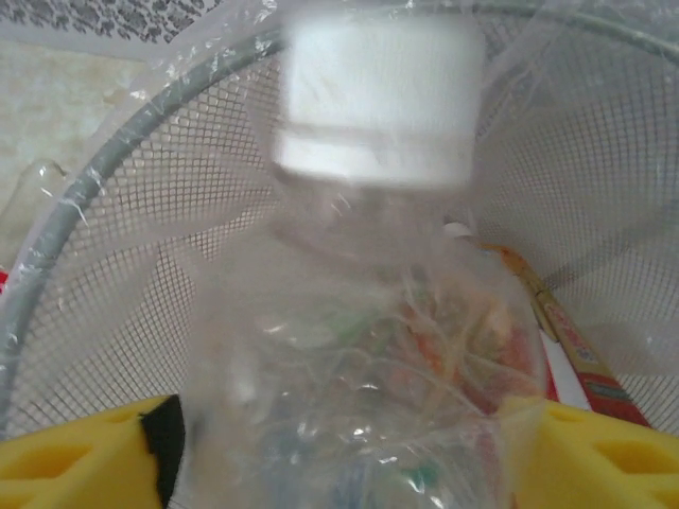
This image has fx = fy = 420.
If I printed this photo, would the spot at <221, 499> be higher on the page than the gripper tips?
No.

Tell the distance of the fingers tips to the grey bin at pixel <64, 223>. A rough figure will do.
My estimate: 4 inches.

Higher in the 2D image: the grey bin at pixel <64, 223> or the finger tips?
The grey bin at pixel <64, 223> is higher in the 2D image.

